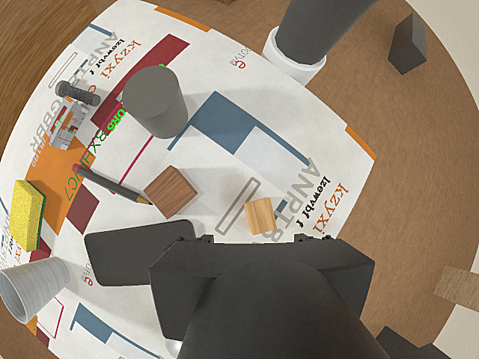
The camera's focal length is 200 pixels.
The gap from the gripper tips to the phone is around one hundred forty-four millimetres.
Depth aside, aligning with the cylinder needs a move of eighty-one millimetres left and one hundred eighteen millimetres up.
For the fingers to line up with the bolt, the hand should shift two hundred twenty-eight millimetres left.
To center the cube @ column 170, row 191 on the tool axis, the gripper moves seventy-seven millimetres left and forty-one millimetres up.
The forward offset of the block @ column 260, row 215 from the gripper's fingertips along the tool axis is forty-nine millimetres.
